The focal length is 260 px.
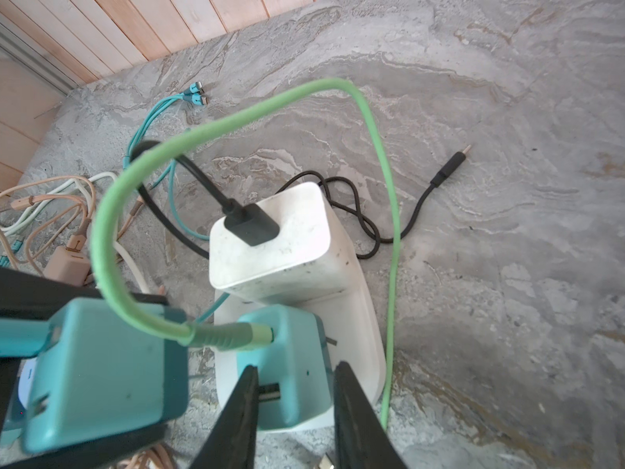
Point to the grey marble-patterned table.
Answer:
(500,202)

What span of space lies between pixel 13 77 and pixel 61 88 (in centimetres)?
7.9

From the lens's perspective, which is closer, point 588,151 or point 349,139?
point 588,151

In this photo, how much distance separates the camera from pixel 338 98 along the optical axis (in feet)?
0.766

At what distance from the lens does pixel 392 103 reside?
211mm

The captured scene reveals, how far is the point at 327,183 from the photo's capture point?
20.8 cm

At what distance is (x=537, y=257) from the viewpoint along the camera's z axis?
0.482 feet

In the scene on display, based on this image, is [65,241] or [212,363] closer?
[212,363]

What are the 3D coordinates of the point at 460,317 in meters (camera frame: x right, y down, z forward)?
(0.079, 0.041, 0.149)

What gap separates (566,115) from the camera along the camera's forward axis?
16.5 centimetres

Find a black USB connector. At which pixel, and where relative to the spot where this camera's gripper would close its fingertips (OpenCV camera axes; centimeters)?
(253, 228), offset (-1.2, -5.1, -0.1)

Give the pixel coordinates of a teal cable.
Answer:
(137, 141)

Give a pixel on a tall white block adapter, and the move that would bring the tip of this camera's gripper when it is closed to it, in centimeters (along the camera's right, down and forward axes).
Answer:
(277,263), offset (-0.4, -3.9, 0.2)

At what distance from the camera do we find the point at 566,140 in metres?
0.160

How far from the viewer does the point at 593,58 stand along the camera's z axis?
0.170 metres

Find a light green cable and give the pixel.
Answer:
(225, 337)

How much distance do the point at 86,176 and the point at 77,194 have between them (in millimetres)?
29

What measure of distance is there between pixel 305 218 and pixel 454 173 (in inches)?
4.94

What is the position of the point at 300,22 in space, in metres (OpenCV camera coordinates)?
(-0.014, -0.225, 0.293)

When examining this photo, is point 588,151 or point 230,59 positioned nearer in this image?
point 588,151

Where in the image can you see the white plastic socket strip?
[363, 324]

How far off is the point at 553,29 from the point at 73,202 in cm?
54.2

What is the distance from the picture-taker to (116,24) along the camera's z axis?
16.41 inches
